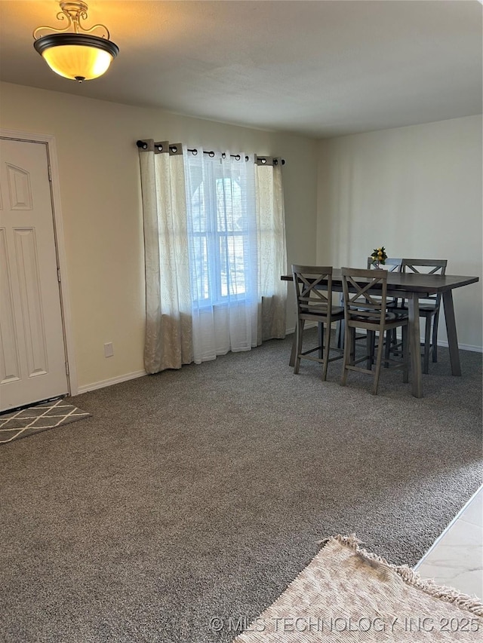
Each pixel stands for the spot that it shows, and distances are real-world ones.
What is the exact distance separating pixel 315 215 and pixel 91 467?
4.45m

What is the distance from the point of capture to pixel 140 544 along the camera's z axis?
6.98 feet

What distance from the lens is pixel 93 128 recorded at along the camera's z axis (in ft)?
12.7

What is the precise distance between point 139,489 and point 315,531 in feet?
3.13

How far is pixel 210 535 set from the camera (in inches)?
85.6

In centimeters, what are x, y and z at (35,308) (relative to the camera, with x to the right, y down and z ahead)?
(-158, -10, 371)

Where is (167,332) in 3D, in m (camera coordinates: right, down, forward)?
(-0.69, 0.10, 4.53)

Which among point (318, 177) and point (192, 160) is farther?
point (318, 177)

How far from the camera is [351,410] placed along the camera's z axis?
3.56 metres

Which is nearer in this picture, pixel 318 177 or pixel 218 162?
pixel 218 162

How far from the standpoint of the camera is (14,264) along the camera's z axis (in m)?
3.55

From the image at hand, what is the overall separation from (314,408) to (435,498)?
4.20 ft

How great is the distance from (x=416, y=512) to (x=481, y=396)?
6.00 ft

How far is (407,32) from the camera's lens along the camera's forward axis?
2.59 m

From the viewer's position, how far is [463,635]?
64.0 inches

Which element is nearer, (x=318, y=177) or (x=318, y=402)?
(x=318, y=402)

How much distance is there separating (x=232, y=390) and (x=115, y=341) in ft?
3.72

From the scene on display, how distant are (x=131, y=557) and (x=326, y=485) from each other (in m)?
1.07

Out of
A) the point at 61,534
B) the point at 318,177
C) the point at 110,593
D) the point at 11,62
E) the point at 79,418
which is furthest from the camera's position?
the point at 318,177

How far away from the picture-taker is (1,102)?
3.37 meters

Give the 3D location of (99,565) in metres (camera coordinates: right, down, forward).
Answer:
(-0.59, 1.02, 2.00)

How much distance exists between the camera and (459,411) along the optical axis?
3.49 m

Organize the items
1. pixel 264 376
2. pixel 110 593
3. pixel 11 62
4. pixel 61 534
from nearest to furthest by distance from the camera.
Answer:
pixel 110 593, pixel 61 534, pixel 11 62, pixel 264 376
